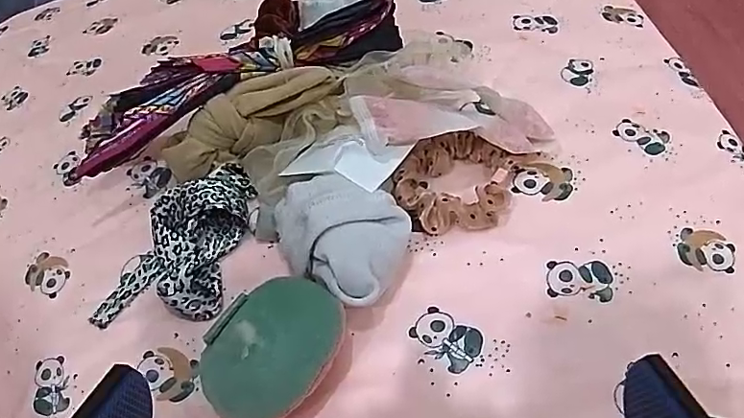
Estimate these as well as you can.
Q1. After a horizontal flip (left swapped with right), which half of the image would the part of the beige knotted cloth near 246,121 be in, left or right?
A1. Right

Q2. Would rotating the camera to the right push the beige knotted cloth near 246,121 further from the centre of view?
A2. Yes

Q3. If the aim is to nudge the tan scrunchie so it ends up further from the grey sock near 347,241, should the gripper contact the tan scrunchie on its left or right side from the camera's perspective?
A3. Left

